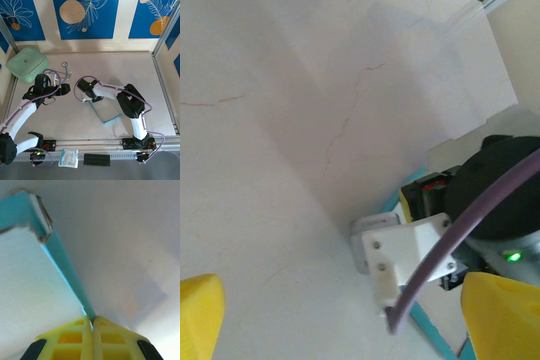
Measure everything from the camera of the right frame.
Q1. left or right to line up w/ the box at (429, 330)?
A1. That's right.

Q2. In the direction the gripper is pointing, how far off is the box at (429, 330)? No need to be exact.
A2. Roughly 16 centimetres.

